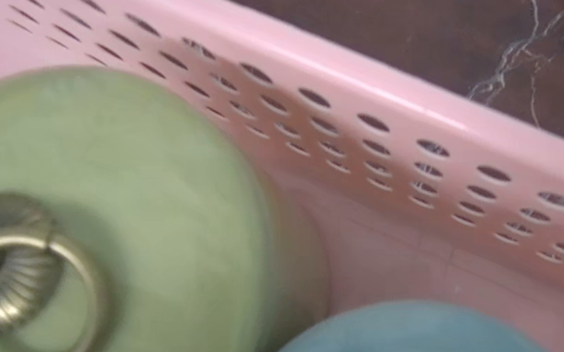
Compute the depth of the spot at pixel (558, 183) in camera coordinates. ~8.7 cm
i need the depth for the spot at pixel (122, 156) ~9.4 cm
Who's closer to the camera, the spot at pixel (490, 148) or the spot at pixel (419, 287)? the spot at pixel (490, 148)
Camera-to-spot at pixel (480, 137) range? ~8.9 cm
